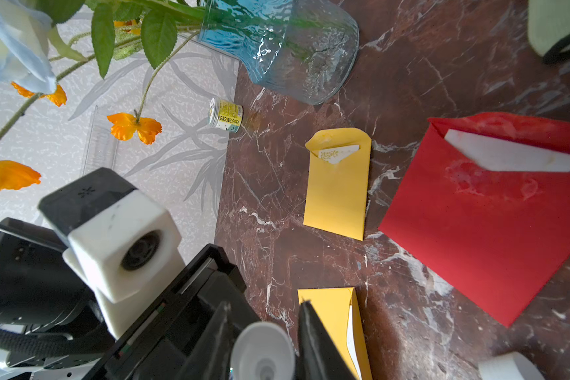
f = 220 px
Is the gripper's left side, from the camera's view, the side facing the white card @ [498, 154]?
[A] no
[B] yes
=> [A] no
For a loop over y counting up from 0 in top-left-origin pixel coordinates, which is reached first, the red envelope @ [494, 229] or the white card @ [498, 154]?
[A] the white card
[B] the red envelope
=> [A] the white card
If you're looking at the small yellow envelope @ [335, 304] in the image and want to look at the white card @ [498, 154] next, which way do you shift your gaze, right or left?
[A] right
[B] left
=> [A] right
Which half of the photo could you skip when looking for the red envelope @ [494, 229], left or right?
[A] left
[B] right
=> [A] left
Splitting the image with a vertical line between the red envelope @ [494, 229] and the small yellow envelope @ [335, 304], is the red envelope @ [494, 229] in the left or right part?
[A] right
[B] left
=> [A] right
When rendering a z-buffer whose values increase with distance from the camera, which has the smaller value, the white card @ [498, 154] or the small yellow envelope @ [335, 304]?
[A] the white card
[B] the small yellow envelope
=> [A] the white card
